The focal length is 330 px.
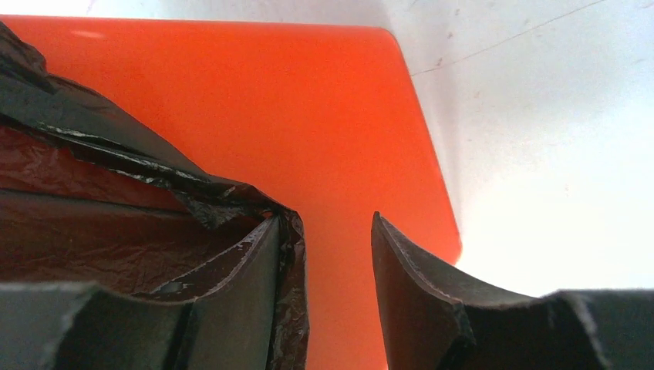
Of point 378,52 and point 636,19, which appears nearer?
point 636,19

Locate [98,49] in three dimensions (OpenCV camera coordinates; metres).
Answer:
(-0.103, -0.060, 0.146)

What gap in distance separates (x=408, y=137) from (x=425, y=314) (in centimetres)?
20.7

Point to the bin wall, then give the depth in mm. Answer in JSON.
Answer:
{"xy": [332, 146], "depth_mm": 215}

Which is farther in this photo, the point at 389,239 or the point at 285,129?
the point at 285,129

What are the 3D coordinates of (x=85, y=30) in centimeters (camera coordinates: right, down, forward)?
(-10.7, -6.8, 14.4)

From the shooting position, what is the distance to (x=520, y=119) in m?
0.229

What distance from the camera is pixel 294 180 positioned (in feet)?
0.640

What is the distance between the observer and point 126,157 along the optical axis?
13.5 cm

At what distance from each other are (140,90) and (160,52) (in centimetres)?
2.1

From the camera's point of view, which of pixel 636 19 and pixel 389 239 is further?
pixel 636 19

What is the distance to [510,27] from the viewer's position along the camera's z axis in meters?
0.214

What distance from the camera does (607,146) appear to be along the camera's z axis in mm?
203

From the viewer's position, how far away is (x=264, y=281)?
107mm

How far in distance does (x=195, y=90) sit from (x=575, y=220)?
0.257 m

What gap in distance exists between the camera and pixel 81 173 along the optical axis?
138 millimetres

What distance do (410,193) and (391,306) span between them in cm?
15.9

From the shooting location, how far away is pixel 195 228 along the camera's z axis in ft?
0.520
